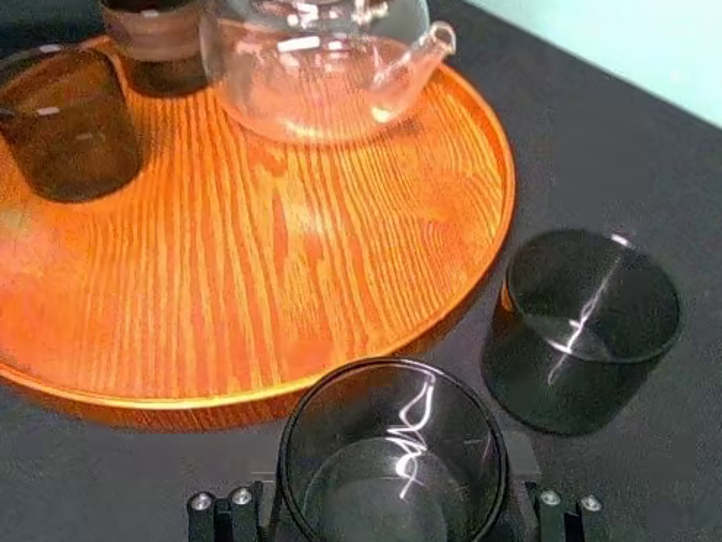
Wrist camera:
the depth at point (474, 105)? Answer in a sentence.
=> Point (474, 105) is at a depth of 371 millimetres.
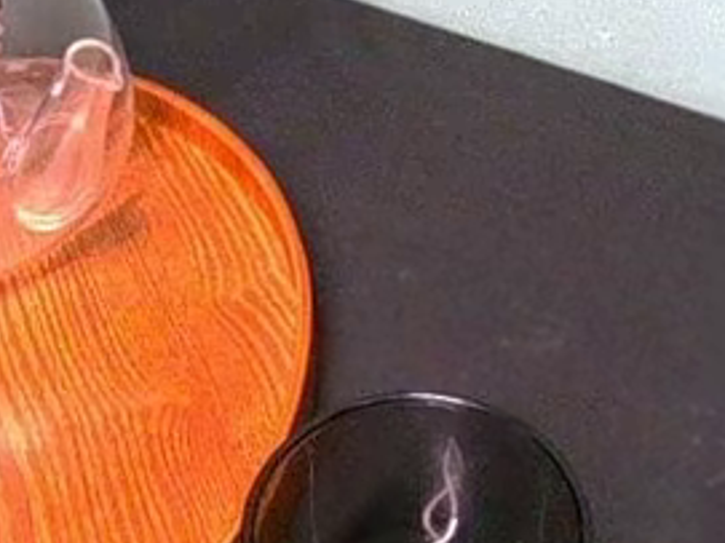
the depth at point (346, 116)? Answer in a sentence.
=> Point (346, 116) is at a depth of 403 millimetres.
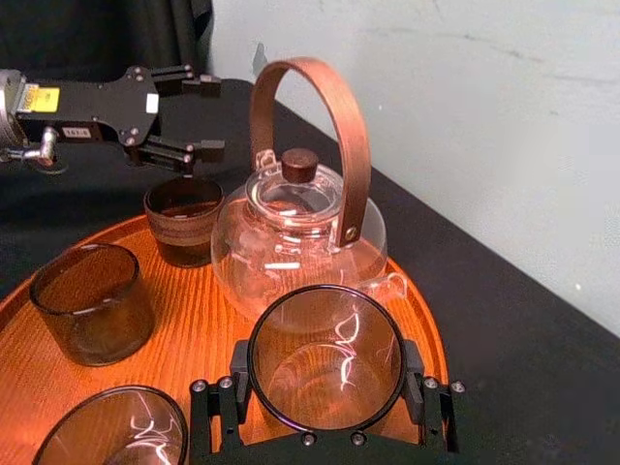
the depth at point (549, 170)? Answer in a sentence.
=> Point (549, 170) is at a depth of 322 millimetres.
